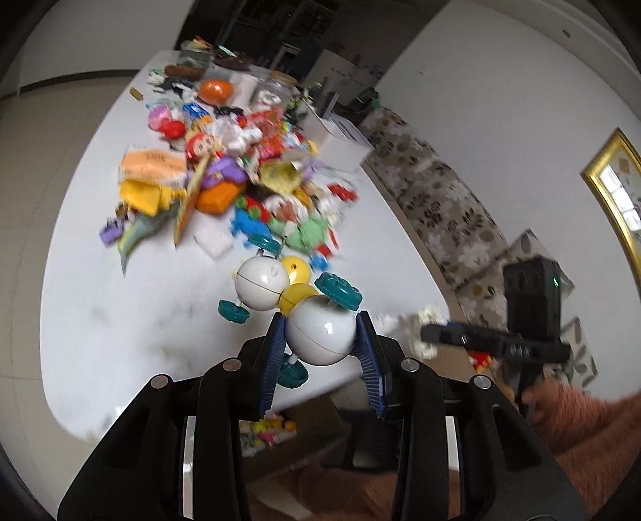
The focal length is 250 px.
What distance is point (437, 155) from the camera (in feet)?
4.99

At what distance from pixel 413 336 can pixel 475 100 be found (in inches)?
79.30

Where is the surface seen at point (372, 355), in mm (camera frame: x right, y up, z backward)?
(19, -36, -86)

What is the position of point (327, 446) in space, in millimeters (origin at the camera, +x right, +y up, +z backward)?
(14, -530, -558)

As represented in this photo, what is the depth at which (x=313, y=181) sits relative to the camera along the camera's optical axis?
550 millimetres

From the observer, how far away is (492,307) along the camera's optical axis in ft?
3.99

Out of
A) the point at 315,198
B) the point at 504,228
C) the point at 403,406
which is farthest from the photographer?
the point at 504,228

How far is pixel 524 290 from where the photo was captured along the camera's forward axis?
0.19m

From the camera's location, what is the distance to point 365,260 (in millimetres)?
501

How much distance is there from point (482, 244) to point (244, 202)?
4.649 feet

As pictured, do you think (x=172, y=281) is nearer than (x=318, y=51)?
Yes

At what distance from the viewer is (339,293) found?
0.11 meters

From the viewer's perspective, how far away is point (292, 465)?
0.47 metres

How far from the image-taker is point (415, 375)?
0.07 m

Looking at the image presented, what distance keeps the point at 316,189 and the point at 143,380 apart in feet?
1.50

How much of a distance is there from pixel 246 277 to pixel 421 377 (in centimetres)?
10.9

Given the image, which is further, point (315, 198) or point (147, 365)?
point (315, 198)

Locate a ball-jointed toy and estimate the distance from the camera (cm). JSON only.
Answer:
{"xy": [299, 308], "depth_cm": 11.7}
